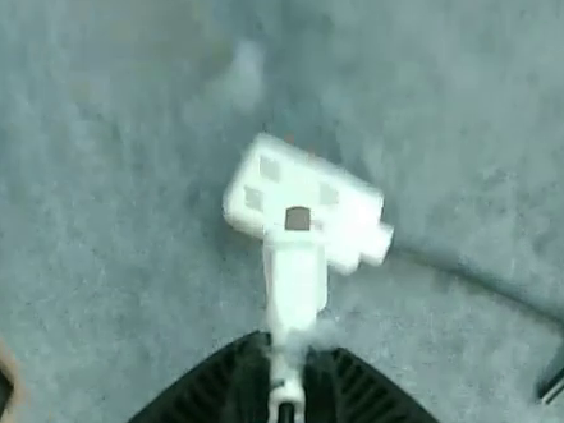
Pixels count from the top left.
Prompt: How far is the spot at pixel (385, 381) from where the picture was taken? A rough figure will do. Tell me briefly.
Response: 112 millimetres.

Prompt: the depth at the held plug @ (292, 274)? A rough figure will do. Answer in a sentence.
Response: It's about 132 millimetres away.

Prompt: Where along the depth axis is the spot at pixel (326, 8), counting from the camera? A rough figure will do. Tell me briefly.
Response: Somewhere near 219 millimetres.

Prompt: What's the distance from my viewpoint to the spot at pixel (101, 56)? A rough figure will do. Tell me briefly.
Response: Approximately 222 millimetres.

